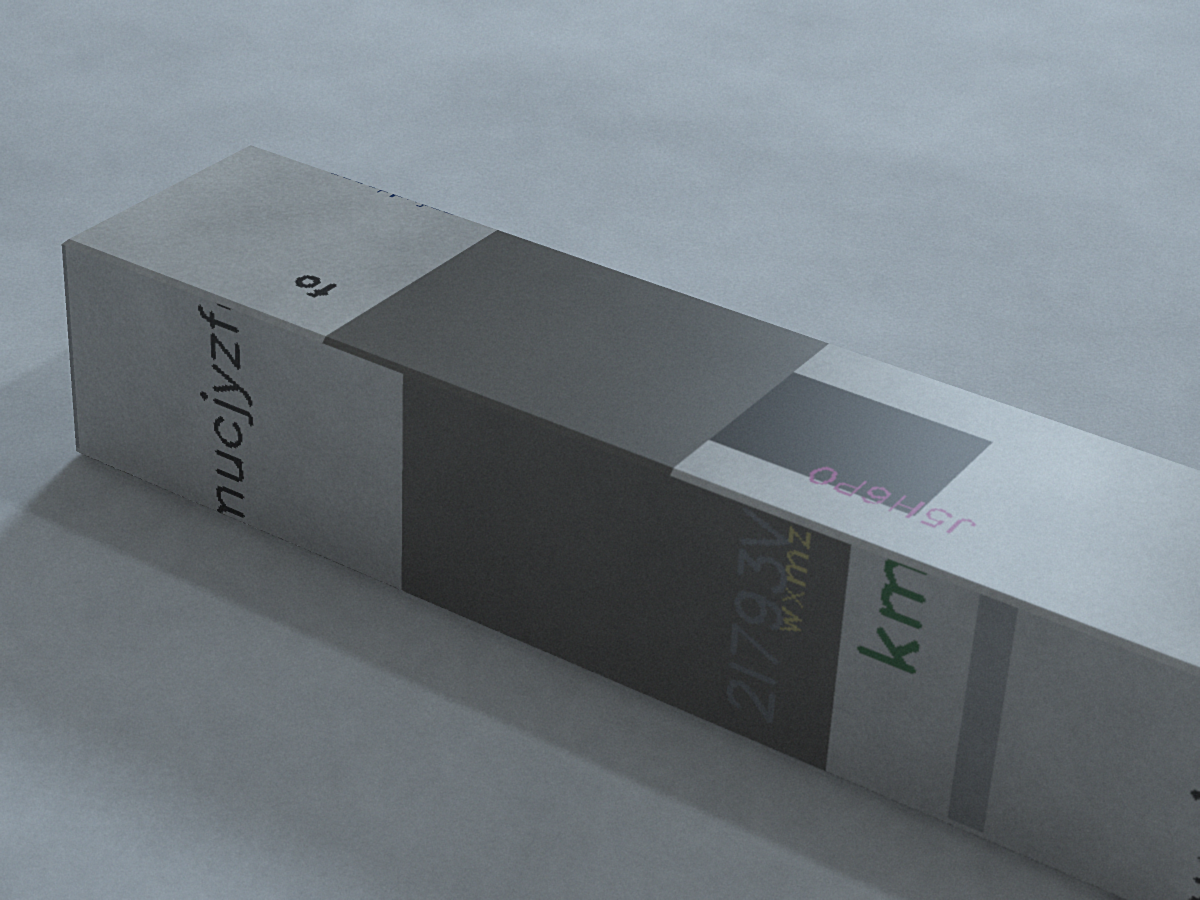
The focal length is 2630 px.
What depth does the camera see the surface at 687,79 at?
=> 547 mm
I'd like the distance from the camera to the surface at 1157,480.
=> 347 mm
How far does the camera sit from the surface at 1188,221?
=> 500 mm
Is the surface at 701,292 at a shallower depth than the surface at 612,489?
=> no
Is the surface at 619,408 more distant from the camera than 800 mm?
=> no
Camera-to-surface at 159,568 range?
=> 386 mm
